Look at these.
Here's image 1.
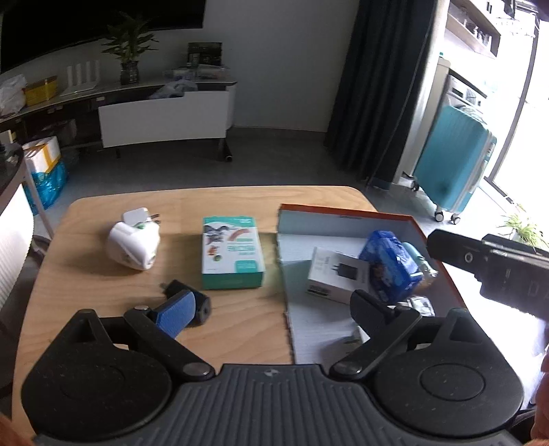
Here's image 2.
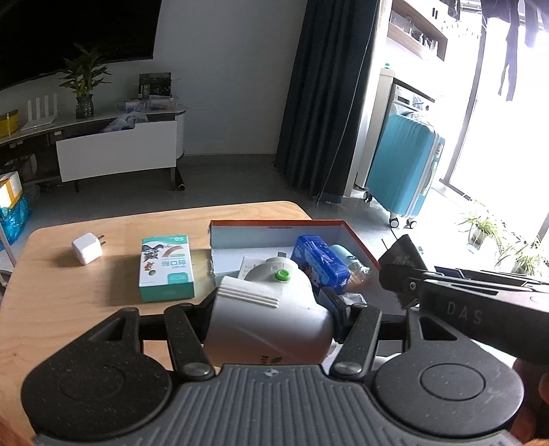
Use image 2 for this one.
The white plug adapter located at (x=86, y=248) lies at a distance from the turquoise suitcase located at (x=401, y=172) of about 139.4 centimeters.
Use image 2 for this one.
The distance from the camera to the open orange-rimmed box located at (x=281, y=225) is 39.5 centimeters.
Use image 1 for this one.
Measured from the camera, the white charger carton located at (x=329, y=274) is 28.8 centimeters away.
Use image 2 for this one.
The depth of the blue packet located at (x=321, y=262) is 30.8 centimeters.
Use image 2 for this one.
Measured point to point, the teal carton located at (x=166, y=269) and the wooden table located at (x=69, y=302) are 15.0 centimeters apart.
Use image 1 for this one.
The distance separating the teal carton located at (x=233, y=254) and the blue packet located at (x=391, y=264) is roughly 18.6 centimeters.
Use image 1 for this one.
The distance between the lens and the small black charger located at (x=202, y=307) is 23.4 centimeters.
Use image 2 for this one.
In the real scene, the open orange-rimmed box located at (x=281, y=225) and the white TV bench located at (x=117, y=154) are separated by 95.3 centimeters, point to point.
